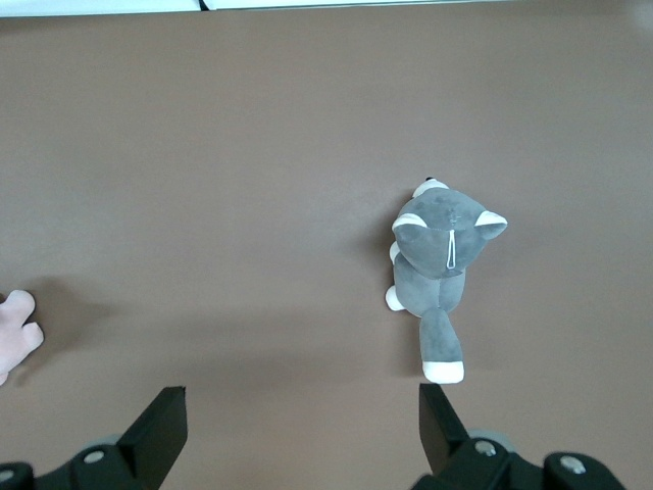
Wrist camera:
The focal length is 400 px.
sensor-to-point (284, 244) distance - 62.4 cm
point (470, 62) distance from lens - 63.3 cm
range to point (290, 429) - 62.1 cm
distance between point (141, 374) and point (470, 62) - 72.4 cm
